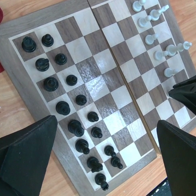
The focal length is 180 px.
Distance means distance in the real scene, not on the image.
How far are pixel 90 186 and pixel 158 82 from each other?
0.663 feet

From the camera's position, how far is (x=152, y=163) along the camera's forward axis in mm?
332

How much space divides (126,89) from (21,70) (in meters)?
0.154

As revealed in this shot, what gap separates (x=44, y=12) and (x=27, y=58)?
0.068 m

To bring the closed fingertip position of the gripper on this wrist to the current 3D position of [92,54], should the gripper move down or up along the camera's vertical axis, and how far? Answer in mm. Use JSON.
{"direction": "up", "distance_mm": 84}

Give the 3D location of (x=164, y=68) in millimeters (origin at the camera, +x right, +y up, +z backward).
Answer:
(117, 52, -303)

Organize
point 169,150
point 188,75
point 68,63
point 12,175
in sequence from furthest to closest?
point 188,75 → point 68,63 → point 169,150 → point 12,175

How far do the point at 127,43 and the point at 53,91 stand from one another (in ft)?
0.452

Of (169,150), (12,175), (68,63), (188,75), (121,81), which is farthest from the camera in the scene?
(188,75)

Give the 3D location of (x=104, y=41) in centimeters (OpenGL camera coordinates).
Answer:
(1.0, 8.6, -26.7)

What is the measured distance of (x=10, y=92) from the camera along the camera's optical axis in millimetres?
257

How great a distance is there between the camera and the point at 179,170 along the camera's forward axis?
9.9 cm

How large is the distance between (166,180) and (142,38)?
0.913 feet

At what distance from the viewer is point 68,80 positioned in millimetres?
249

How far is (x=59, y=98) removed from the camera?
251mm

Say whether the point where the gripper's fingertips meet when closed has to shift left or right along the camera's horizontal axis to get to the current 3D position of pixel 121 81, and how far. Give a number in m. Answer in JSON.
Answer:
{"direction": "right", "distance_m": 0.030}

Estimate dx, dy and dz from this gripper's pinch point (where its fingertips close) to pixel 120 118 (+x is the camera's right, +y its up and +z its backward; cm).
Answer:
(2.9, -1.2, -13.1)

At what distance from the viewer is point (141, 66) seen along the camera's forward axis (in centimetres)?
28.9

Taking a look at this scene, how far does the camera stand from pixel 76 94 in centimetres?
25.8

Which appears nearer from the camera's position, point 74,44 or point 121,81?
point 74,44

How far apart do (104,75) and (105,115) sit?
2.41 inches

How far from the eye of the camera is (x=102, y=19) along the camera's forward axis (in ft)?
0.870

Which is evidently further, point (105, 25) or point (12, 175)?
point (105, 25)

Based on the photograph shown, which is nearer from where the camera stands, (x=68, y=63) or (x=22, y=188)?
(x=22, y=188)

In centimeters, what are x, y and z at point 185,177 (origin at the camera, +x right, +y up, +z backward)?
(4.7, -4.2, -9.1)

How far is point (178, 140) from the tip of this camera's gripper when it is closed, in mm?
63

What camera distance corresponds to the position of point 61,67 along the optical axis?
0.820ft
